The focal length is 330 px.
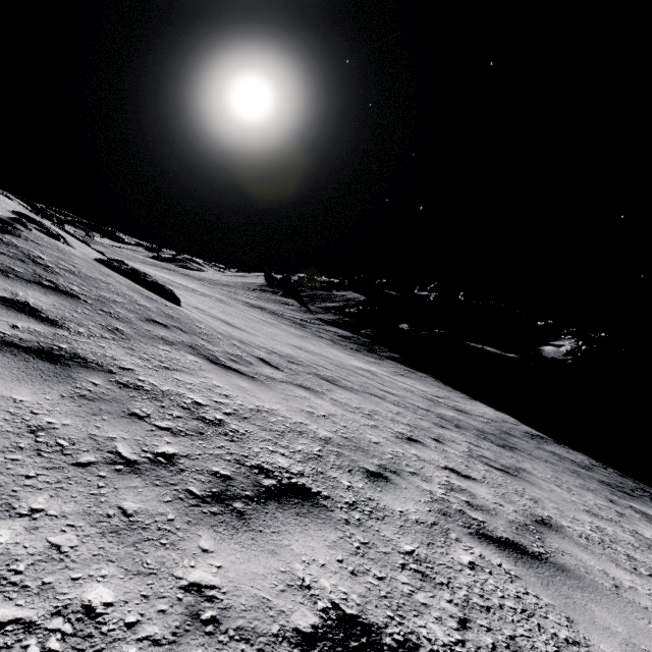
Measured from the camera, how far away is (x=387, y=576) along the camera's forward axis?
192 cm

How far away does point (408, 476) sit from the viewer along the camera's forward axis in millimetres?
3820

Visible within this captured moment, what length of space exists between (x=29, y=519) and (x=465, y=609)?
7.44 ft

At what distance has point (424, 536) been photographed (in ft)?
8.46

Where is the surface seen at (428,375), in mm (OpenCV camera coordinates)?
(8121, 3919, 25859)

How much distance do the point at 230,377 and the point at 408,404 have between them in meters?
8.01

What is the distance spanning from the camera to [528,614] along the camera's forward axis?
2.13m

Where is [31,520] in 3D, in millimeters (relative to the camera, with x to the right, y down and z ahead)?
(-1156, 760, 1277)

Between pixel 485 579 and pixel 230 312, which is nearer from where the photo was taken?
pixel 485 579

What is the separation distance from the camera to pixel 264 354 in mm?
7613

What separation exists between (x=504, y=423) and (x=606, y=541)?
1535 cm

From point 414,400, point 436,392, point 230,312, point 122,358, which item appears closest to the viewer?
point 122,358

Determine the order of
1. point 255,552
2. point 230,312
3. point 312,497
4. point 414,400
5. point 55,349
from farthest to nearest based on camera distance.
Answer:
1. point 230,312
2. point 414,400
3. point 55,349
4. point 312,497
5. point 255,552

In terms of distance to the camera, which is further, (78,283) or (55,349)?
(78,283)

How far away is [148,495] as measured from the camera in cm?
168

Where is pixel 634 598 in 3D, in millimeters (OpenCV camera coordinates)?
(2947, 2606, 3117)

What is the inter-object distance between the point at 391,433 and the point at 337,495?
128 inches

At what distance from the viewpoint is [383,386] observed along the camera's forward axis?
13.7 m

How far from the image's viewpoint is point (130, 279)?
24.4ft

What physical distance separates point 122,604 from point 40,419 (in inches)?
49.8

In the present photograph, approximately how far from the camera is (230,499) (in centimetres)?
195

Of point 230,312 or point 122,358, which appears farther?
point 230,312

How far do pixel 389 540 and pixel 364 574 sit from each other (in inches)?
20.7
